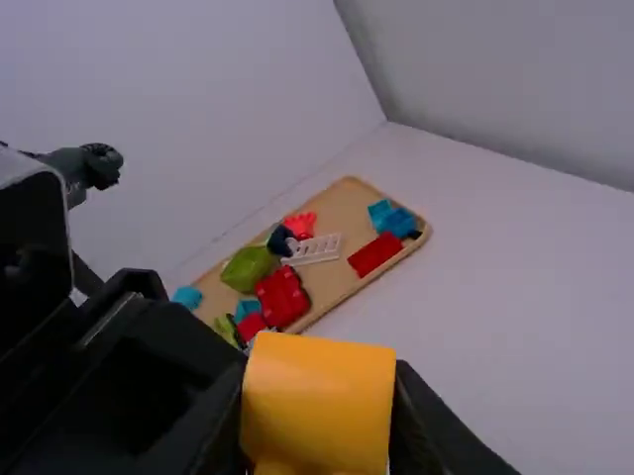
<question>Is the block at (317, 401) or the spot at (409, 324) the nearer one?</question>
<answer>the block at (317, 401)</answer>
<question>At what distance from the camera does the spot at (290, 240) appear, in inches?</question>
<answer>22.5 in</answer>
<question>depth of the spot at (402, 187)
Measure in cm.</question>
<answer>59.5 cm</answer>
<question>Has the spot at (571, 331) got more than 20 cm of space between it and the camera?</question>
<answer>yes</answer>
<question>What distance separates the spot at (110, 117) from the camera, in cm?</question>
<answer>65.7 cm</answer>
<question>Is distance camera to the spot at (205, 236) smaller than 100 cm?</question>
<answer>yes</answer>
